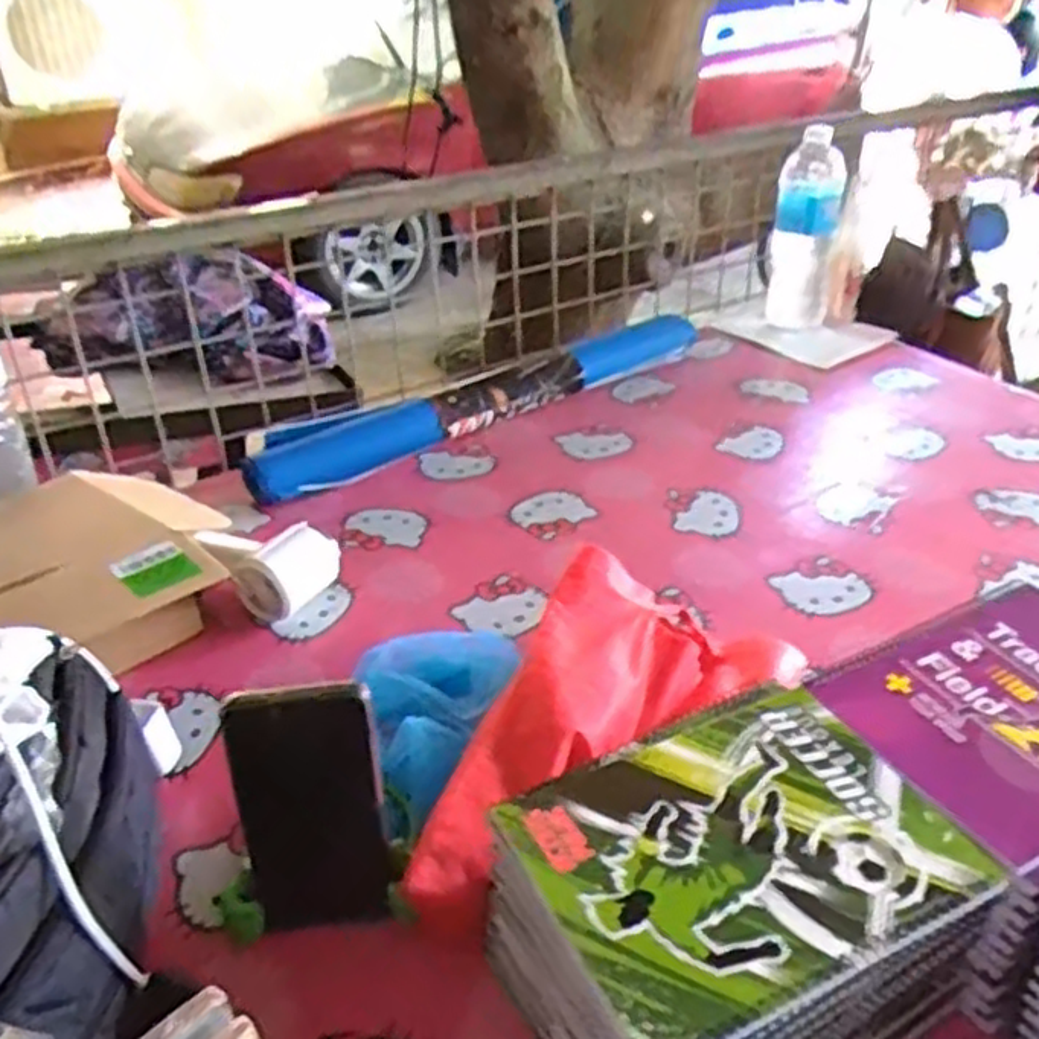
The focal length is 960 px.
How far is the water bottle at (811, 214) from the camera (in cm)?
123.9
